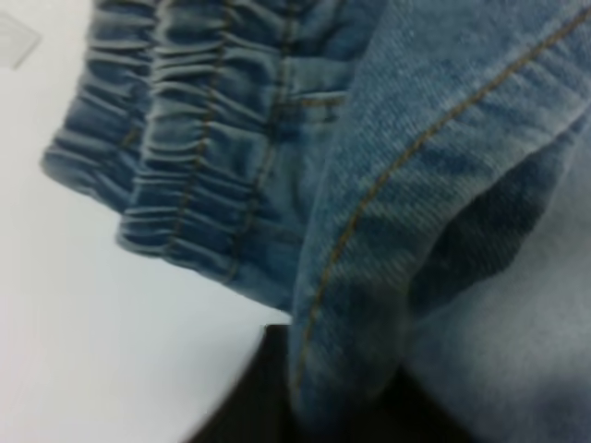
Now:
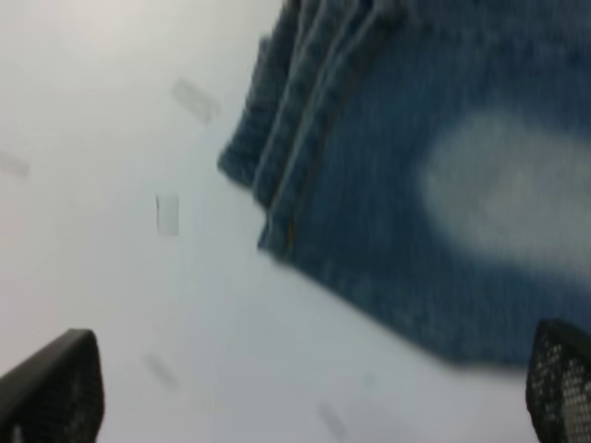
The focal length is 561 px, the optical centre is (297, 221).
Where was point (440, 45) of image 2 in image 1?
out of view
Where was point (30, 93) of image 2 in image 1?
out of view
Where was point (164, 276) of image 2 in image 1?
out of view
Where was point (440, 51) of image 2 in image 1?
out of view
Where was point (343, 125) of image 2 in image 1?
[288, 117]
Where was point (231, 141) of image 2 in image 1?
[73, 129]
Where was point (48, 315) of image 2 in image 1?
out of view
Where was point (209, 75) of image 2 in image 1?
out of view
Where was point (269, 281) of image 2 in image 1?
[159, 337]
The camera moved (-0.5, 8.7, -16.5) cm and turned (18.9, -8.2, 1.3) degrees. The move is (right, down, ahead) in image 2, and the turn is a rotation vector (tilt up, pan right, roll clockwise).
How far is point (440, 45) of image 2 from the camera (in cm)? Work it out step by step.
In image 1: out of view, so can't triangulate
Depth ≈ 35.9 cm
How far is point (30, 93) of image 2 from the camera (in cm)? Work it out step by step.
In image 1: out of view, so can't triangulate
Depth ≈ 37.5 cm
